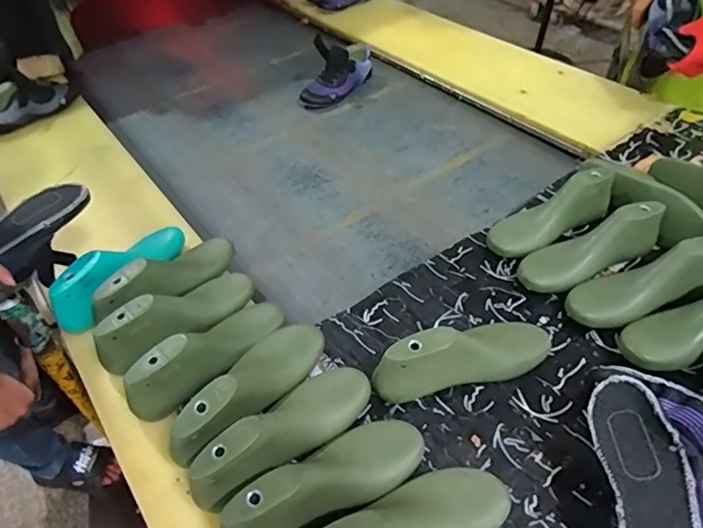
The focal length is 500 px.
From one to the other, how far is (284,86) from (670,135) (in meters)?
0.852

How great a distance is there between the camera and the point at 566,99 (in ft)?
3.854

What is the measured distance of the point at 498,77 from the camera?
1255 mm

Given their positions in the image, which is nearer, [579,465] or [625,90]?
[579,465]

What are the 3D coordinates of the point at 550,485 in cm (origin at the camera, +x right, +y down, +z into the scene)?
(22.0, 24.8, 57.2)

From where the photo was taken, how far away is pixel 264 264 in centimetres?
86.8

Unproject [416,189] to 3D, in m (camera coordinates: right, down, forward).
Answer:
(0.130, -0.149, 1.028)

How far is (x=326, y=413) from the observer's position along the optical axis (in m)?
0.582

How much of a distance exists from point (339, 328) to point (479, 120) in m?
0.686

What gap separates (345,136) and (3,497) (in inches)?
48.60

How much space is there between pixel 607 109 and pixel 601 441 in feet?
2.757

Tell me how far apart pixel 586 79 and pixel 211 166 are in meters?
0.885

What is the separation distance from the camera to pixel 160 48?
56.00 inches

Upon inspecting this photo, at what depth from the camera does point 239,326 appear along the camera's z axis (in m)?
0.682

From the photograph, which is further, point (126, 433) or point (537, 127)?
point (537, 127)

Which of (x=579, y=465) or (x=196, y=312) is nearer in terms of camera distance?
(x=579, y=465)

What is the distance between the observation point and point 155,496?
0.558 m

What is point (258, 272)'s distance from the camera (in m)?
0.856

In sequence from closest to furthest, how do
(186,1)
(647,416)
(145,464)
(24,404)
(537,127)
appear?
(647,416) → (145,464) → (24,404) → (537,127) → (186,1)

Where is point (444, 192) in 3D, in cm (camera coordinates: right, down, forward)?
(18.3, -14.2, 102.0)

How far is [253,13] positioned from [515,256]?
3.941 feet

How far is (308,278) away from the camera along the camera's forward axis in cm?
87.3

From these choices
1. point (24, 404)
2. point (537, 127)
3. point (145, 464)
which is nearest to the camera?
point (145, 464)
